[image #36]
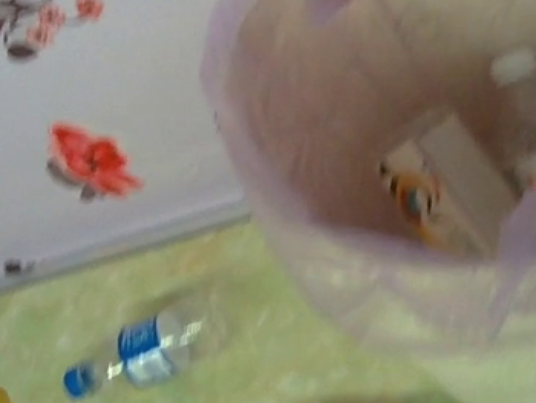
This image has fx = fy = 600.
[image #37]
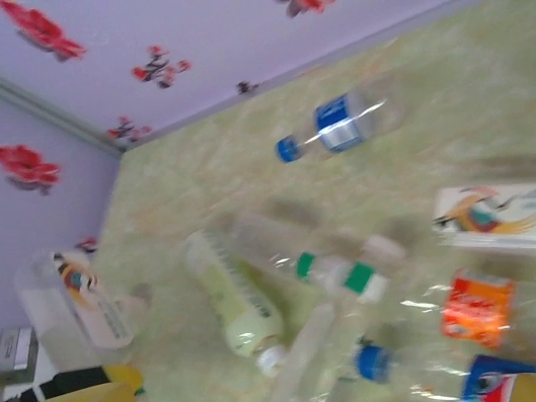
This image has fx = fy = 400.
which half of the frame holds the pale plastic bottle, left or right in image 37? right
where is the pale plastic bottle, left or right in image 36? left
